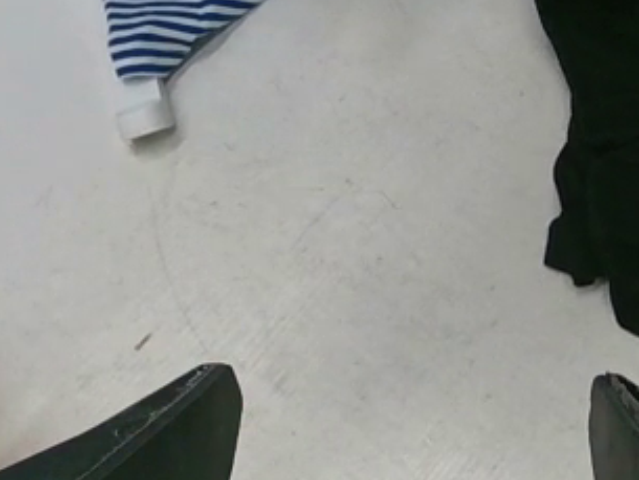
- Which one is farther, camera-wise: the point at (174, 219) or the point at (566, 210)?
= point at (174, 219)
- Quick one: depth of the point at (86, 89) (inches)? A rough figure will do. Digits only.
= 22
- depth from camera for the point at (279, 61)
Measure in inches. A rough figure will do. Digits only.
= 21
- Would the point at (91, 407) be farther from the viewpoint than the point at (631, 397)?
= Yes
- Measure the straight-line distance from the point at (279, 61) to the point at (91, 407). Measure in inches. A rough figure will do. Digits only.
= 9
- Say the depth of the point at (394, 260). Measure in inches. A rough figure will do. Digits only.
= 18
